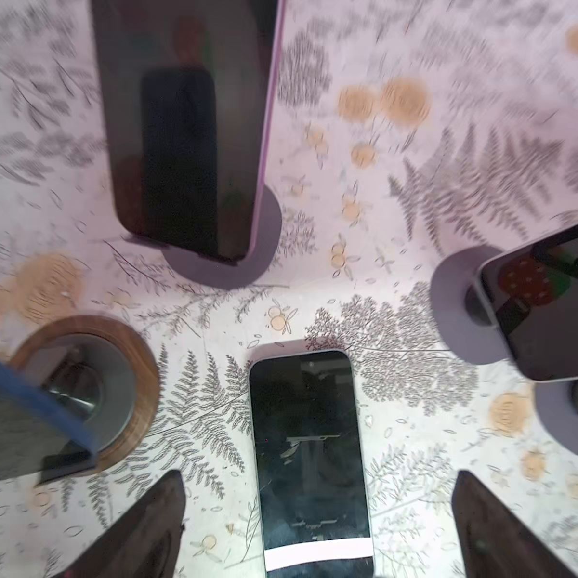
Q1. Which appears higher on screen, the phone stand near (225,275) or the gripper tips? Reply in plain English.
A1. The phone stand near (225,275) is higher in the picture.

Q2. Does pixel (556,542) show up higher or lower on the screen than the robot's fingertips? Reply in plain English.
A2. In the picture, pixel (556,542) appears lower than the robot's fingertips.

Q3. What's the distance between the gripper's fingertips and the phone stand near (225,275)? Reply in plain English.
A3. From the end effector fingertips to the phone stand near (225,275) it is 166 mm.

